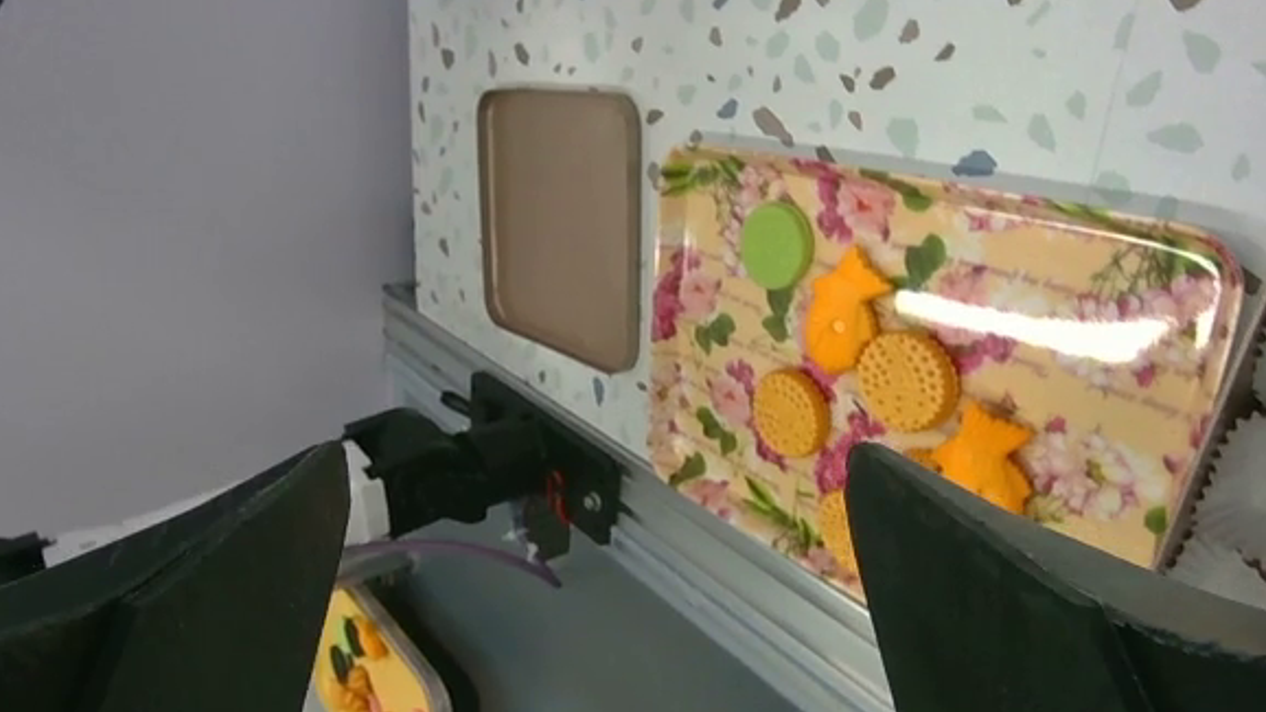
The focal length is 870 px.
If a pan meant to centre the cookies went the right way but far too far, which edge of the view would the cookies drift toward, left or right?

left

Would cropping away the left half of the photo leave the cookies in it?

yes

